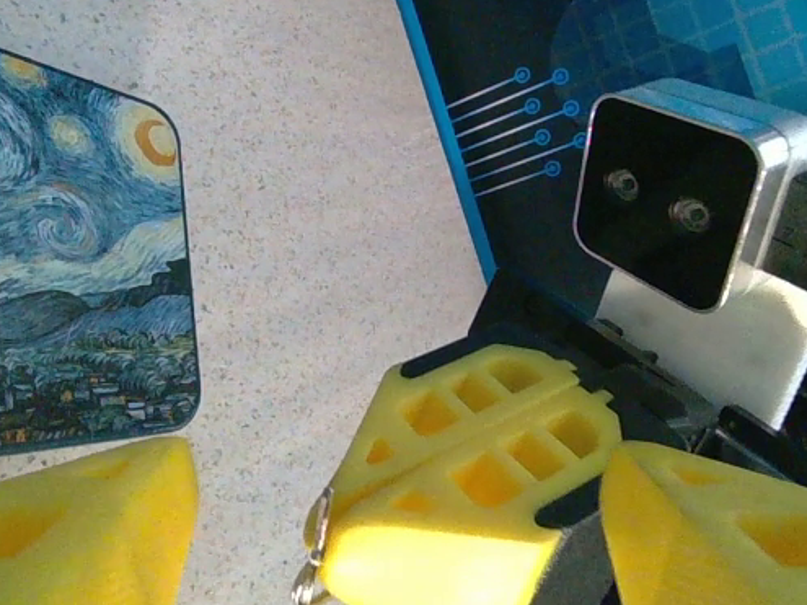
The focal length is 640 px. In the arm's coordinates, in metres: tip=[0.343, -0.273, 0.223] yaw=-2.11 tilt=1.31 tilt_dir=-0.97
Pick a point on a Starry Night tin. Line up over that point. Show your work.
Starry Night tin: pixel (15, 256)
Spot straight below the gripper: left of the image
Offset right in the image ≈ -0.011 m, after correcting for the viewing angle (in raw pixels, the point is right of the landing spot)
Offset up in the image ≈ 0.077 m
Image right, in the arm's axes = (cos(yaw), sin(yaw)) = (cos(-2.11), sin(-2.11)) = (-0.513, -0.858)
Image up, in the arm's axes = (-sin(yaw), cos(yaw)) = (0.858, -0.513)
Move = offset right × image right + offset up × image up = -0.011 × (-0.513, -0.858) + 0.077 × (0.858, -0.513) = (0.072, -0.030) m
Goal = tip + move = (0.343, -0.273) + (0.072, -0.030) = (0.415, -0.303) m
Length of the move = √(0.072² + (-0.030)²) = 0.078 m
Lined up to begin with (within 0.02 m)? 0.078 ≥ 0.02, so no
